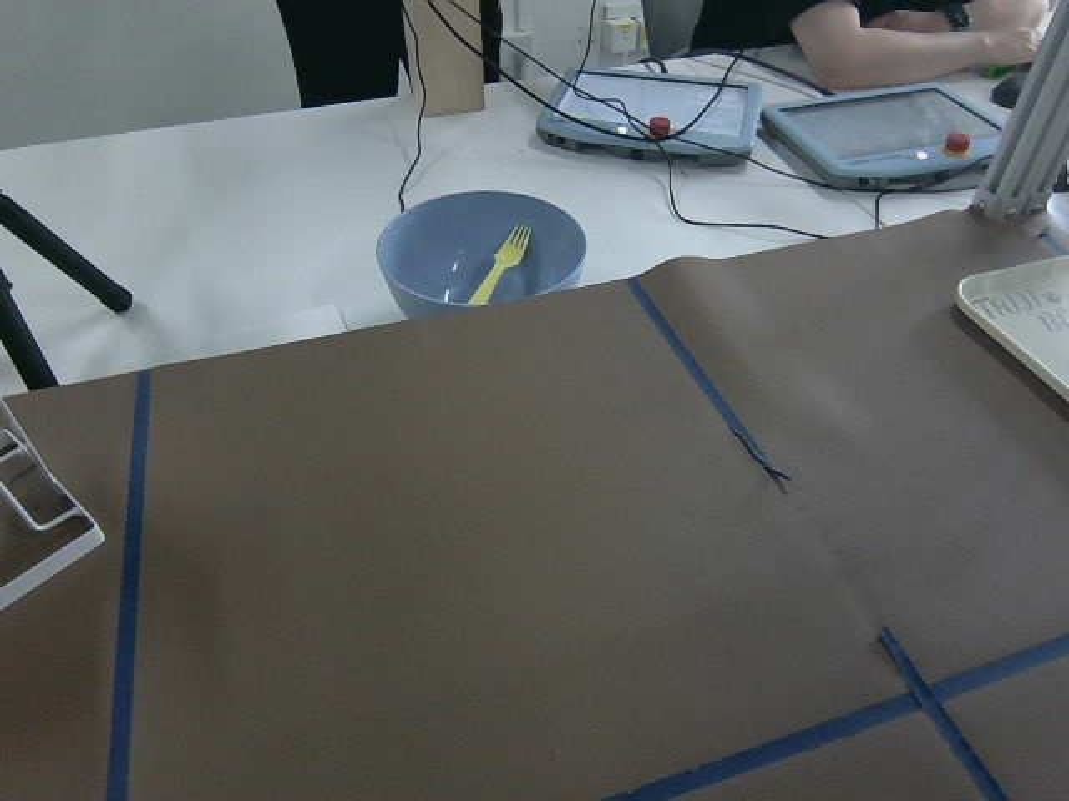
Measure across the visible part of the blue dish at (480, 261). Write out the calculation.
Real size ≈ 19.5 cm
Opposite edges: (380, 268), (579, 227)
Size in pixels = √((579 - 380)² + (268 - 227)²) = 203 px
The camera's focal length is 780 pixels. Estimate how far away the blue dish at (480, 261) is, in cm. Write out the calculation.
Depth = focal length × real size / size in pixels = 780 × 19.5 / 203 = 74.9 cm
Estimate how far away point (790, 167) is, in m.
1.023
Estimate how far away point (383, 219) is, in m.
0.932
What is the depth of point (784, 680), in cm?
41.4
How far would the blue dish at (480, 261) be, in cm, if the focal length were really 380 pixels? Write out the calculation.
Depth = focal length × real size / size in pixels = 380 × 19.5 / 203 = 36.5 cm
